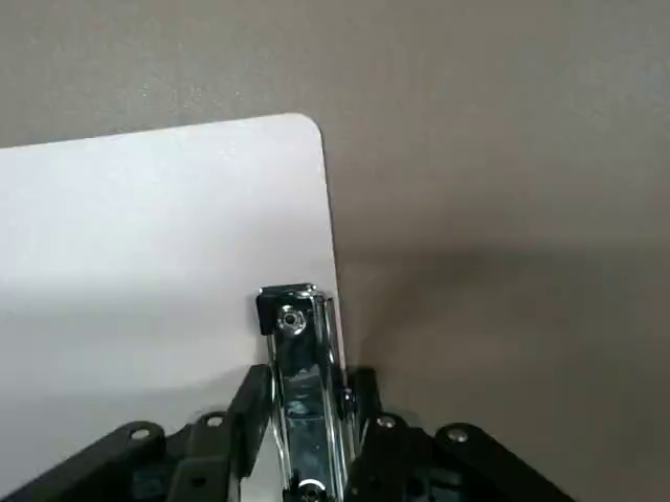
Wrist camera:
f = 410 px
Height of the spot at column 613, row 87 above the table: 0.000 meters
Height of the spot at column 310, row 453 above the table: 0.018 meters
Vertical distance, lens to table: 0.149 meters
